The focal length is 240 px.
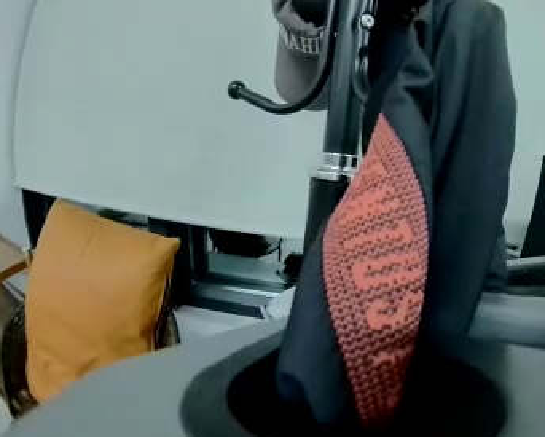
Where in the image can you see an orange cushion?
[96,292]

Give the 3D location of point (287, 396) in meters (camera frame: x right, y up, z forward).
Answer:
(0.002, -0.060, 0.073)

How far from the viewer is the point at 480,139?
2.42 inches

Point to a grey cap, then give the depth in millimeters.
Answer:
[300,19], 199 millimeters

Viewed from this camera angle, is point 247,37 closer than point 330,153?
No

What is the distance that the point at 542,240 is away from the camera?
0.26 m

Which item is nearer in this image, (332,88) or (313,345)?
(313,345)

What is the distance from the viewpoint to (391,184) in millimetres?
67

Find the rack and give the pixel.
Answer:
[346,64]

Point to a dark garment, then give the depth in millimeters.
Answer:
(467,112), 64 millimeters

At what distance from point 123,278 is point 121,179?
382 millimetres

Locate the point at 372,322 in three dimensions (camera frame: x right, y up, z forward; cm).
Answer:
(2.7, -3.1, 6.2)

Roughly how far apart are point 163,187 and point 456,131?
0.72 meters

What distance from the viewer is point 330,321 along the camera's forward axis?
6.8 cm

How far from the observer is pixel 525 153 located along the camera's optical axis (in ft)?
1.32

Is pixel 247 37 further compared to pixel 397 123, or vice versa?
pixel 247 37

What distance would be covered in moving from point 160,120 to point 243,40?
30.7 cm

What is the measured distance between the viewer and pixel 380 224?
66 mm

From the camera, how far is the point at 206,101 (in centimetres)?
59.3

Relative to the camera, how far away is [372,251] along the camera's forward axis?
6.5cm

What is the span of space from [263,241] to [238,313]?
2.010 ft
